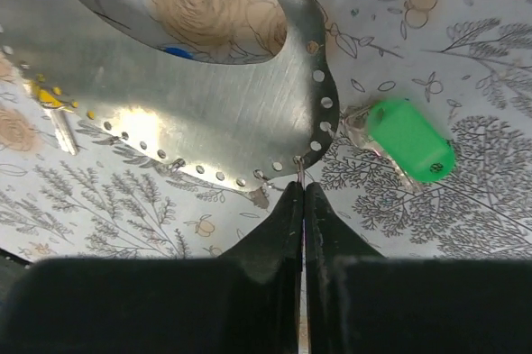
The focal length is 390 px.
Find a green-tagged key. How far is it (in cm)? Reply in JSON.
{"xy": [399, 129], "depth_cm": 16.8}
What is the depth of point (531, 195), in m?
0.180
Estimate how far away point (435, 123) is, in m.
0.170
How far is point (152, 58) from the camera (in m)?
0.174
